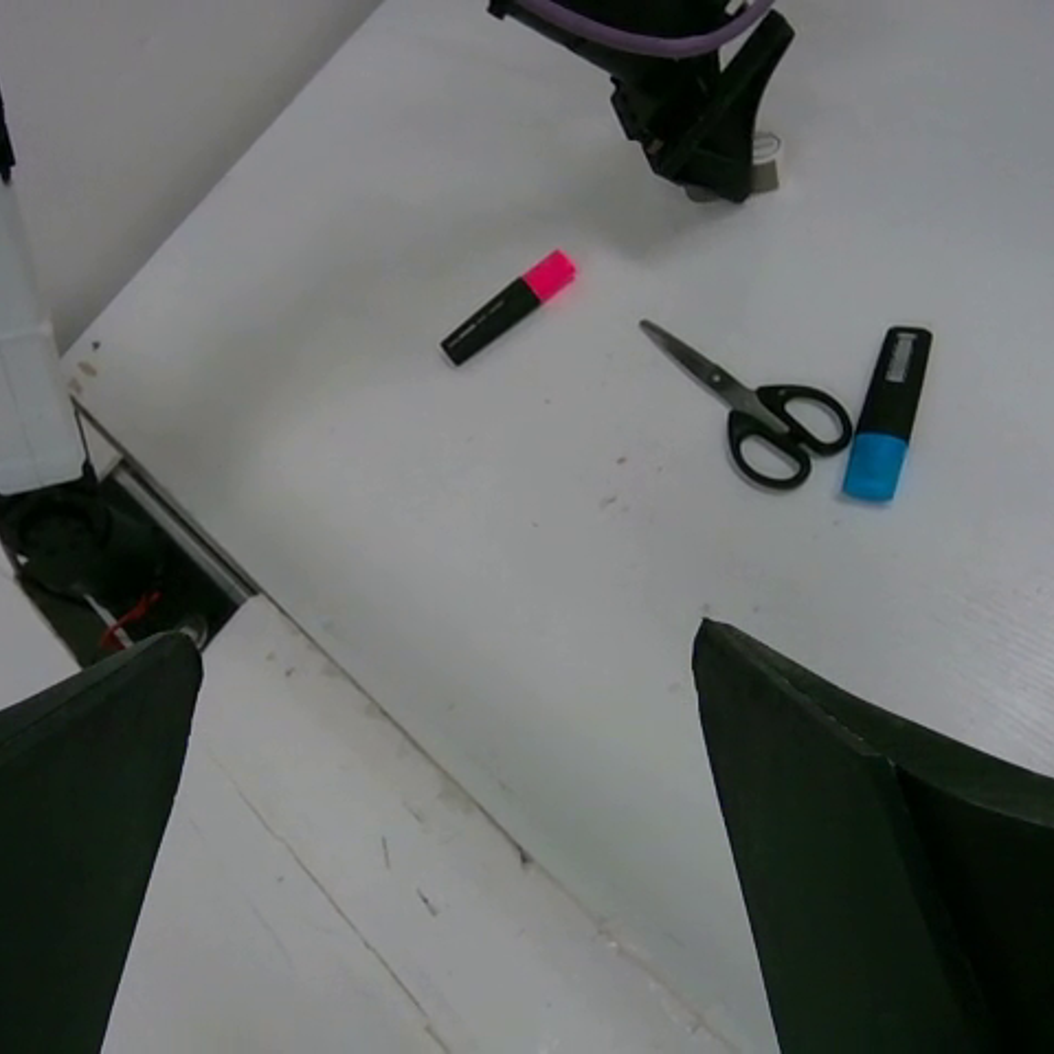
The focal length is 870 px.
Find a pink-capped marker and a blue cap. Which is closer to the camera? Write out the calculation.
Pink-capped marker: at (550, 275), depth ~ 59.0 cm
Blue cap: at (877, 455), depth ~ 45.0 cm
Comparison: 45.0 < 59.0
Closer: blue cap
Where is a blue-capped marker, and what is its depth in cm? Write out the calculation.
Location: (896, 385)
Opposite edges: (864, 407), (915, 420)
Span in the image = sqrt((915 - 864)**2 + (420 - 407)**2) = 53 px
Real span ~ 2.6 cm
Depth = focal length * real span / span in the image = 870 * 2.6 / 53 = 42.7 cm
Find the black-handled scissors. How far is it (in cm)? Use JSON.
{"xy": [760, 416], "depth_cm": 49.6}
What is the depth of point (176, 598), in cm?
61.7
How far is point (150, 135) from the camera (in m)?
0.791
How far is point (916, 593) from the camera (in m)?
0.429
